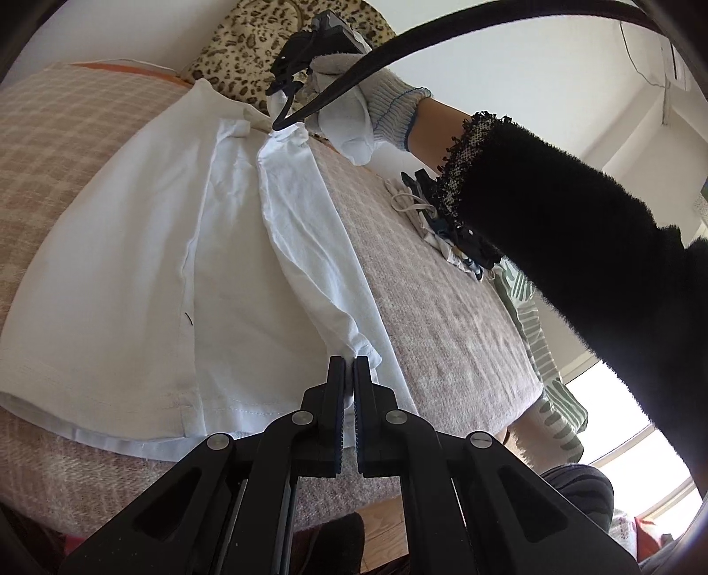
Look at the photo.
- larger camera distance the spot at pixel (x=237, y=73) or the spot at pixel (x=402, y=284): The spot at pixel (x=237, y=73).
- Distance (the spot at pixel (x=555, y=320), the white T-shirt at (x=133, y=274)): 172.5 centimeters.
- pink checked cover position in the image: (x=443, y=319)
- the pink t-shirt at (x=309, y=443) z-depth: No pink t-shirt visible.
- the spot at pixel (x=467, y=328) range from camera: 35.7 centimeters.
